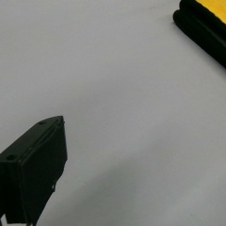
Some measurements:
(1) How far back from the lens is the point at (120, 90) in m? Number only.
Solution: 0.19
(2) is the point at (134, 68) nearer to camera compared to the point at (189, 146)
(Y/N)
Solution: N
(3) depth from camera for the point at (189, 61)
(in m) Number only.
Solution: 0.22
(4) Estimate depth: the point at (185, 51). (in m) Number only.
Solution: 0.23
